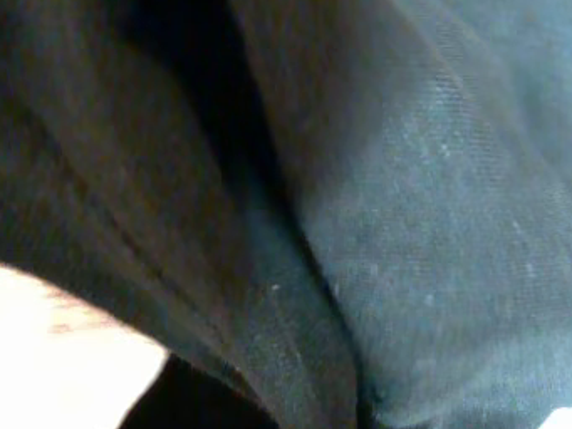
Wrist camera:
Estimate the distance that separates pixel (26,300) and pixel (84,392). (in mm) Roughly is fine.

In the real scene, pixel (26,300) and pixel (84,392) are separated by 49mm, point to point.

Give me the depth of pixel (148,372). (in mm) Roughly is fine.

In camera coordinates, pixel (148,372) has a depth of 233mm.

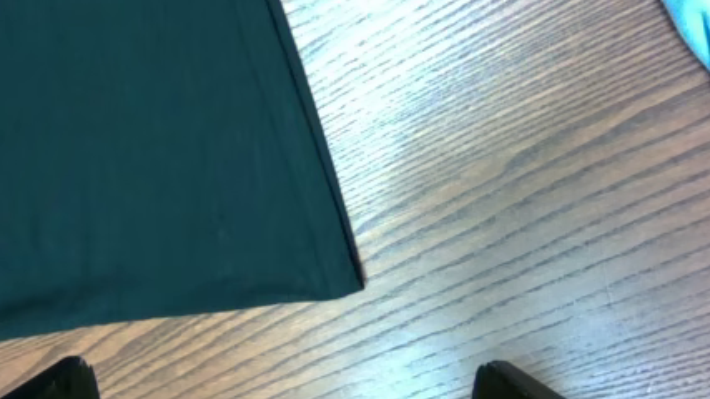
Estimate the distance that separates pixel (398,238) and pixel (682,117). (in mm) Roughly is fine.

In the real scene, pixel (398,238) and pixel (682,117) are separated by 135mm, point to point.

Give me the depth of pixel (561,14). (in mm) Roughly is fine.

In camera coordinates, pixel (561,14) has a depth of 249mm.

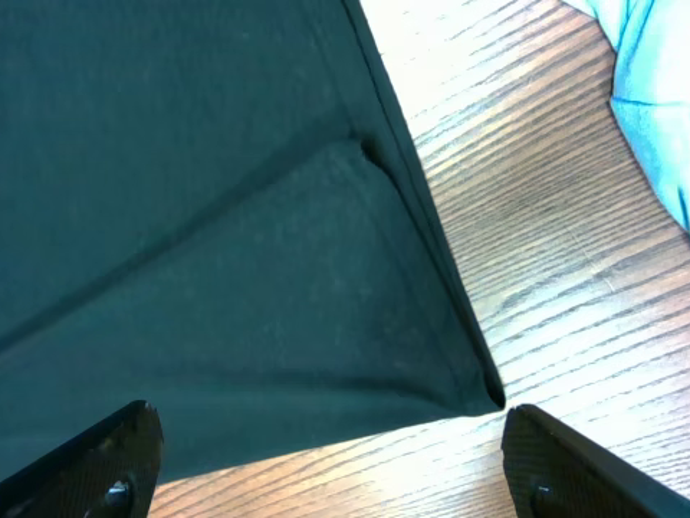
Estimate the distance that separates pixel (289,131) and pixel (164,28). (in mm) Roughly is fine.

In the real scene, pixel (289,131) and pixel (164,28) are separated by 81mm, point to point.

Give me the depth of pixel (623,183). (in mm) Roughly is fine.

In camera coordinates, pixel (623,183) has a depth of 211mm.

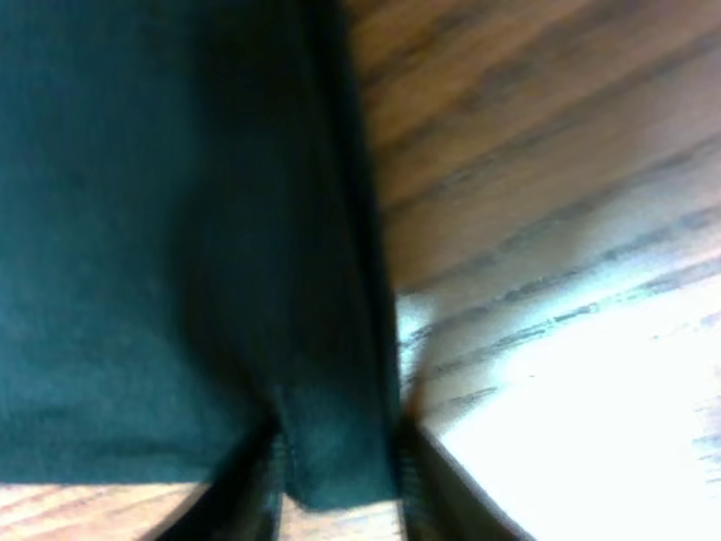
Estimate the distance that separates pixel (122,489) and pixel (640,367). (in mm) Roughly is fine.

In the real scene, pixel (122,489) and pixel (640,367) are separated by 113mm, point to point.

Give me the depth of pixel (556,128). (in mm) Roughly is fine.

In camera coordinates, pixel (556,128) has a depth of 62mm.

